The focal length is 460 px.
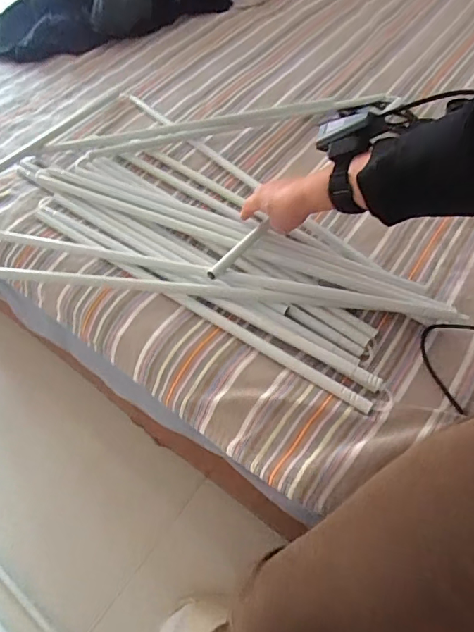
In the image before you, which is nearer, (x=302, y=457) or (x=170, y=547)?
(x=302, y=457)

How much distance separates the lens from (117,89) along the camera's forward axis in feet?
3.133

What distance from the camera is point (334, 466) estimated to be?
51.2cm

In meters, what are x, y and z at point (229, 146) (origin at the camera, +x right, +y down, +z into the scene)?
(-0.016, -0.313, 0.847)

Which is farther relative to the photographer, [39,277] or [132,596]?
[132,596]

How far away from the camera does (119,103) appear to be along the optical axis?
92.7cm

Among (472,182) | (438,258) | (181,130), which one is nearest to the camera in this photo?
(472,182)

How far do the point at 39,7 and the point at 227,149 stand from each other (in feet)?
2.248

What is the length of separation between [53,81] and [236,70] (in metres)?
0.411

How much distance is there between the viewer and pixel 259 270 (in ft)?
2.135

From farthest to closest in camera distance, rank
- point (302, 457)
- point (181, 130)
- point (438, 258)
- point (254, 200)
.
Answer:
1. point (181, 130)
2. point (438, 258)
3. point (254, 200)
4. point (302, 457)

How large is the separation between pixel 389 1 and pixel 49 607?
5.125ft

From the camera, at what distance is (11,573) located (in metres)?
0.894

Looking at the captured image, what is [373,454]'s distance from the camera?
51.2cm

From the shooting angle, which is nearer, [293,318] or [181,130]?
[293,318]

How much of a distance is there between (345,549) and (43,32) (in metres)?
1.201

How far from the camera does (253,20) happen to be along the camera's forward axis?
3.677ft

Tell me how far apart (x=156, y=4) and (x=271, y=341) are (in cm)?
93.7

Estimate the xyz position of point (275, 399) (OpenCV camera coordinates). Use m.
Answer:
(0.043, 0.095, 0.539)

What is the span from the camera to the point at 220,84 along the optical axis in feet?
3.130

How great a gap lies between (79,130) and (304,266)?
0.554 m

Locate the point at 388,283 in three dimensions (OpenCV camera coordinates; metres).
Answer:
(0.193, -0.043, 0.613)

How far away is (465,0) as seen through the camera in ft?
3.893
